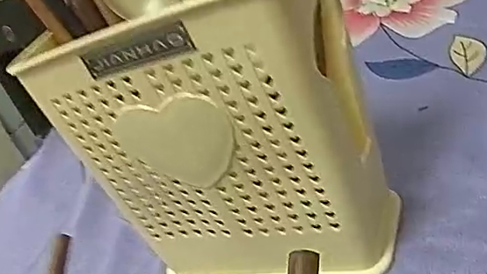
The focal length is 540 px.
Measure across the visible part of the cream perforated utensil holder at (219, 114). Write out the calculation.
True span ≈ 13.3 cm
Edge pixels: (93, 174), (362, 96)
Span in the image = √((362 - 93)² + (174 - 96)²) = 280 px
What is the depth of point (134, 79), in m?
0.202
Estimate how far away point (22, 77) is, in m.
0.214
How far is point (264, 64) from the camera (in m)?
0.186
